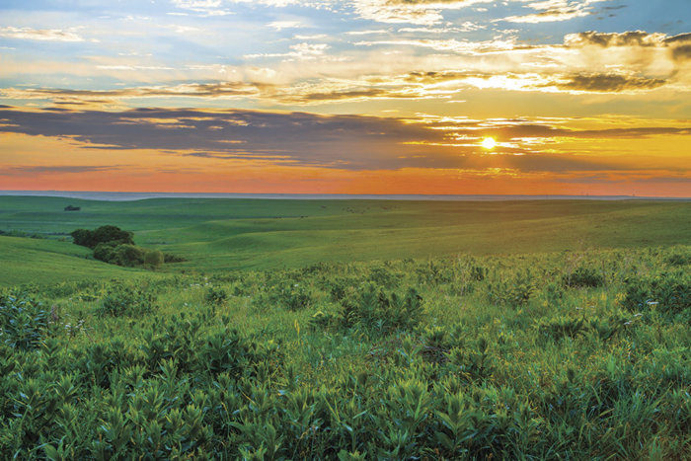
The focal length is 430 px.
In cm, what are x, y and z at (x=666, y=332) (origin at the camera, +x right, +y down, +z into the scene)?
(454, 144, 611)

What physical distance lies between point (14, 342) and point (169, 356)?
3364 mm

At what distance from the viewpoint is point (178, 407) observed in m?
3.45

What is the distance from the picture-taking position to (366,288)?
8.40 m

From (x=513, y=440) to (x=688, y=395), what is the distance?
175 cm

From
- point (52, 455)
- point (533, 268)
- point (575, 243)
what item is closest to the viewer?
point (52, 455)

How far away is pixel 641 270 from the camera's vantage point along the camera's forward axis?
12242 millimetres

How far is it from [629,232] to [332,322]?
52828mm

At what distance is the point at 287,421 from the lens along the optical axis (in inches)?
133

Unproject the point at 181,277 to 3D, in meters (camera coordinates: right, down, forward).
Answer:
(-8.95, 2.58, 23.53)

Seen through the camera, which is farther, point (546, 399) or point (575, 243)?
point (575, 243)

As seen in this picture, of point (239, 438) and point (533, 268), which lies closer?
point (239, 438)

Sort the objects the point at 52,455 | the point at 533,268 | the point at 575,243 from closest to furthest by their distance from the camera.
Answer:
the point at 52,455 → the point at 533,268 → the point at 575,243

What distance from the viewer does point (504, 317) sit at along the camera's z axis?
7.82 meters

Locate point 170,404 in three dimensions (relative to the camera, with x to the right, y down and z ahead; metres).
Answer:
(-1.52, 1.50, 3.74)

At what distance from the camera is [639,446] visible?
11.3 ft

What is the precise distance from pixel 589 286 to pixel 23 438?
11.8 m

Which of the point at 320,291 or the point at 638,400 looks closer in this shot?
the point at 638,400

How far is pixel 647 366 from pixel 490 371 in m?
1.66

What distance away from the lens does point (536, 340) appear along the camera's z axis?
629 cm

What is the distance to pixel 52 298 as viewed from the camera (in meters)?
15.8

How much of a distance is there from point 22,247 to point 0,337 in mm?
59980

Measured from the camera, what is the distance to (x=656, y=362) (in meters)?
4.57
